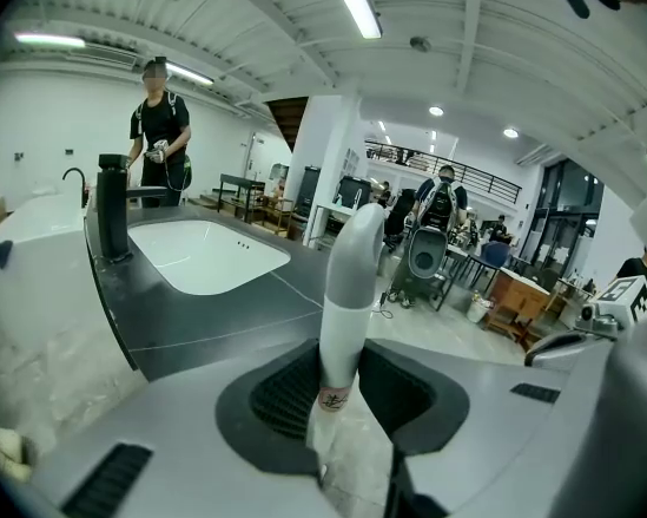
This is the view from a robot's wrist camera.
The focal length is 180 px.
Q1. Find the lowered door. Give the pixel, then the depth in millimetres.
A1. Not in this picture

Q2. Distance from camera to the bottle: does it exceed 45 mm? Yes or no?
A2. Yes

